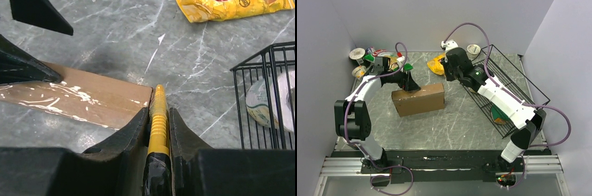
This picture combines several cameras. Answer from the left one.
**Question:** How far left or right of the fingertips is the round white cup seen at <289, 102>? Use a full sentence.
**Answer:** Measured sideways from the fingers, the position of the round white cup seen at <289, 102> is 20.2 cm right.

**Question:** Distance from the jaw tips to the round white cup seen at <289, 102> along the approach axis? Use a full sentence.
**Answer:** Moving straight along its axis, the tool tip reaches the level of the round white cup seen at <289, 102> after 11.4 cm.

